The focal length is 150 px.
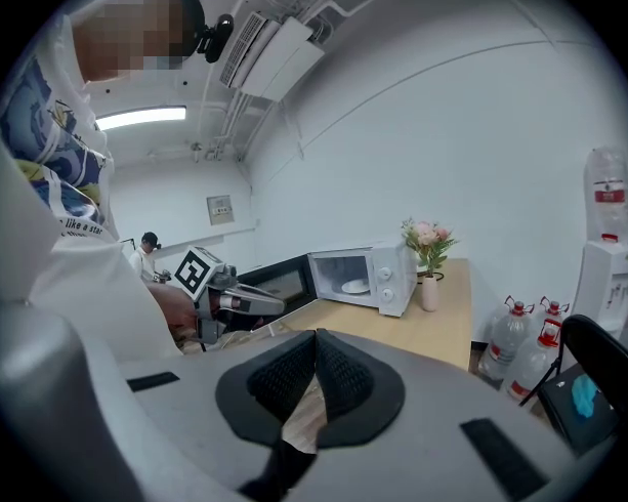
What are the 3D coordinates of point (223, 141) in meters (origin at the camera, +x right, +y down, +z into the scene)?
(-1.731, -2.091, 2.378)

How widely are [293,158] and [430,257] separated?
6.726 ft

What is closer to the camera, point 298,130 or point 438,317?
point 438,317

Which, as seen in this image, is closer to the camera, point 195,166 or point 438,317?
point 438,317

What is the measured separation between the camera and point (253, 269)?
22.85 inches

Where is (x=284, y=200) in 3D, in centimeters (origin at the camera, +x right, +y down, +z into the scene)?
(-44.5, -75.9, 223.8)

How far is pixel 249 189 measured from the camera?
324.6 cm

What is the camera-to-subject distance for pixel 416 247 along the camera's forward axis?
469mm

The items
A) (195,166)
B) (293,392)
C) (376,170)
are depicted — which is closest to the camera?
(293,392)

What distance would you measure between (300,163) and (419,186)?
1.442 metres

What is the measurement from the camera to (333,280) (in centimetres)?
79.3

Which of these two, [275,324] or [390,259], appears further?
[275,324]

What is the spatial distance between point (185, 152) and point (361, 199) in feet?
11.388

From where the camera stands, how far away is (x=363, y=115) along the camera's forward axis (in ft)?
3.542

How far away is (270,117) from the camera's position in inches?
80.65

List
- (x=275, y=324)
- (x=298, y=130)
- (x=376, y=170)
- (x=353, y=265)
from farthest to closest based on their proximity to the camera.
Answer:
(x=298, y=130), (x=376, y=170), (x=353, y=265), (x=275, y=324)

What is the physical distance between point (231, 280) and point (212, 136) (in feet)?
10.751

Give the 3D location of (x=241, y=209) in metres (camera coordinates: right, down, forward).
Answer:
(-1.577, -0.901, 3.137)

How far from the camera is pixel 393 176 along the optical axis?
1.044m

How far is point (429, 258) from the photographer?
43.5 centimetres

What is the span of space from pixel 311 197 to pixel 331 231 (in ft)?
1.608

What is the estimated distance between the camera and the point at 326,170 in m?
1.538

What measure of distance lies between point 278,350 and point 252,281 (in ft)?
1.797
